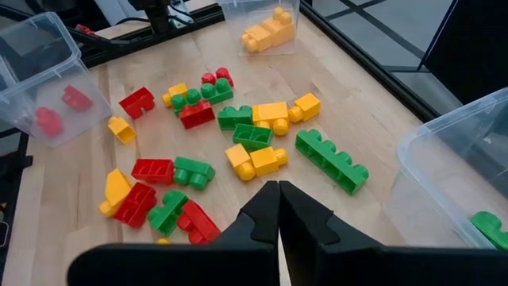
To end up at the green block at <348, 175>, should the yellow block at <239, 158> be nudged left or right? right
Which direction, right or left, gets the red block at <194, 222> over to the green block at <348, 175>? right
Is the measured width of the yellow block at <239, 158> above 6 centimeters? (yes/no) no
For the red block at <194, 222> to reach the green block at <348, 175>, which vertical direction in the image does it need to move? up
